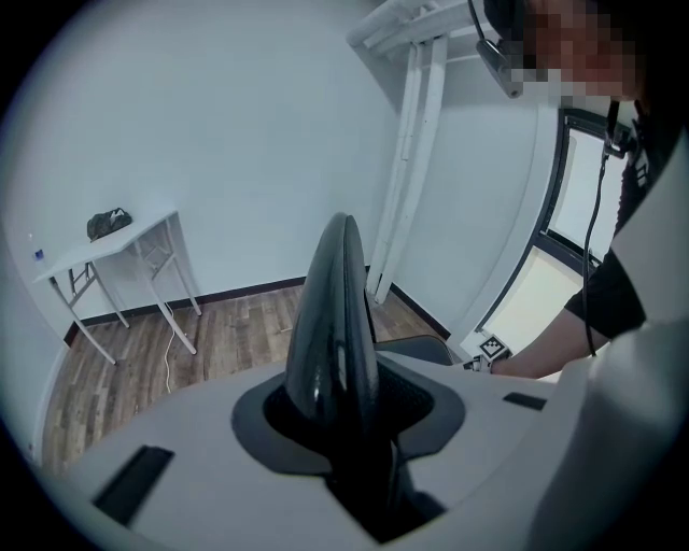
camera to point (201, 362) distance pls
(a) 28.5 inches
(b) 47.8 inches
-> a
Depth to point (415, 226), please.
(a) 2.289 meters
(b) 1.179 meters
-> b
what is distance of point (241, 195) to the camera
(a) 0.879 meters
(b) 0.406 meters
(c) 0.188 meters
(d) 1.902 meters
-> a
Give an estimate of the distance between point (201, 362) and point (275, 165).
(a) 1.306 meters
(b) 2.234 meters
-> a
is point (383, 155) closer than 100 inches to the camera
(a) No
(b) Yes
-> b
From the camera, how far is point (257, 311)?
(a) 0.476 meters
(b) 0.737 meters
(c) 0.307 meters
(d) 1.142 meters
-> d
